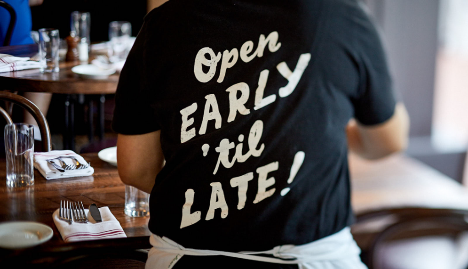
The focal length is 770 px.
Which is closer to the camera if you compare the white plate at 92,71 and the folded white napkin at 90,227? The folded white napkin.
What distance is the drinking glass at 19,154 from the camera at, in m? 1.931 meters.
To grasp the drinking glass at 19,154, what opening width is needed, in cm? 6.8 centimeters.
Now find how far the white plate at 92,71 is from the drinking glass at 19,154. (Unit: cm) 65.3 centimeters.
